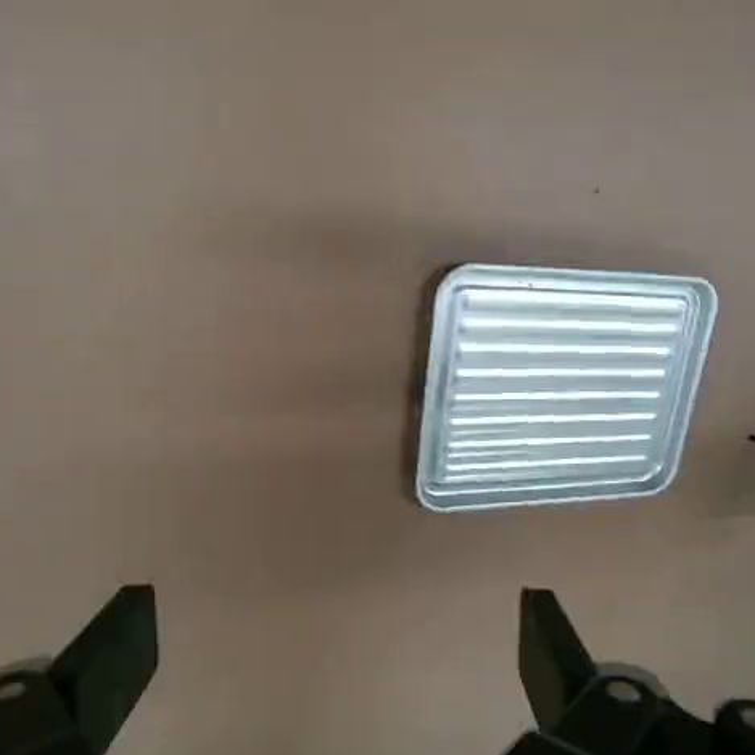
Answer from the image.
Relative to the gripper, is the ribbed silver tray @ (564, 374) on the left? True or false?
false
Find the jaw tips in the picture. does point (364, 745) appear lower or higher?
lower
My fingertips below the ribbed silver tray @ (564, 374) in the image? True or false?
true
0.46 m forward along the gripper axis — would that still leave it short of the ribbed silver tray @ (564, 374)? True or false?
false
